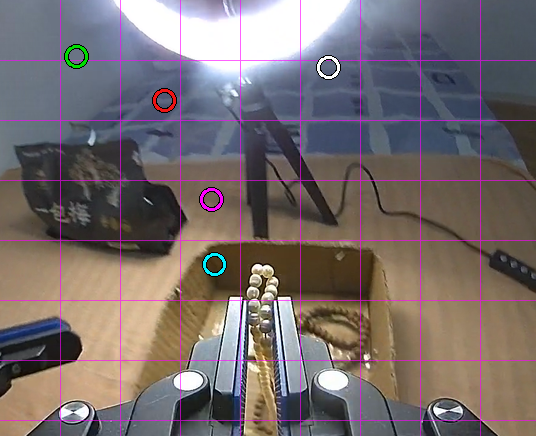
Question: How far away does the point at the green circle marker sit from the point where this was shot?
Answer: The depth is 83.7 centimeters.

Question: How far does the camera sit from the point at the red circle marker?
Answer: Roughly 90.7 centimeters from the viewpoint.

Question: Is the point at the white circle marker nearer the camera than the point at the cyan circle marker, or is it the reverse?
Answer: The point at the cyan circle marker is closest.

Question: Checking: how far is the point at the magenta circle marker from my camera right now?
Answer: Approximately 51.5 centimeters.

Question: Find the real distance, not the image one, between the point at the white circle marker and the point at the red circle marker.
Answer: Approximately 44.8 centimeters.

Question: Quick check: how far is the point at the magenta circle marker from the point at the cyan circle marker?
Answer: Around 17.4 centimeters, point to point.

